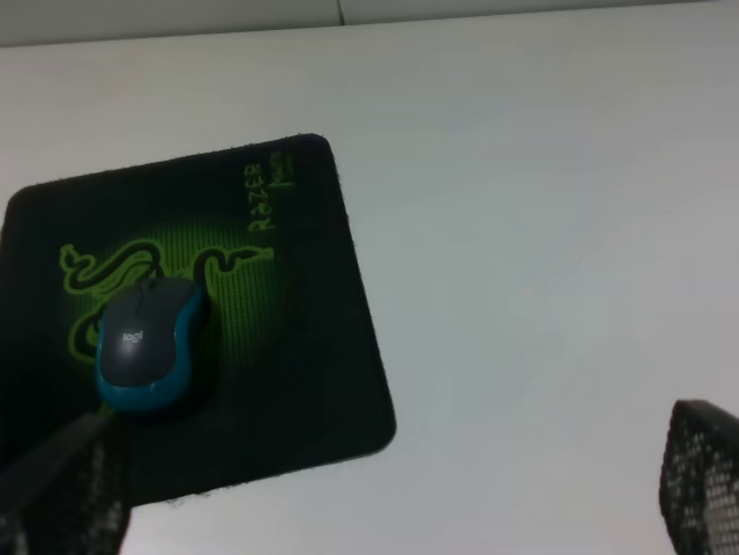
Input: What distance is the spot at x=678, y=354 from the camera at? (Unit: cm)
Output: 39.9 cm or so.
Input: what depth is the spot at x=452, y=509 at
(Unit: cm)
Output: 35.7 cm or so.
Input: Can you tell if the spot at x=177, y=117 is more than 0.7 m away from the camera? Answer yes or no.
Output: no
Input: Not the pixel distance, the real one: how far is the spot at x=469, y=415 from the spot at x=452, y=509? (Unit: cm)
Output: I'd say 5.3 cm.
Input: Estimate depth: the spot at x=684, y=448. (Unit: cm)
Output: It's 11.2 cm away.
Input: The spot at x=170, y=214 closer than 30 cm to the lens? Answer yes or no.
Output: no
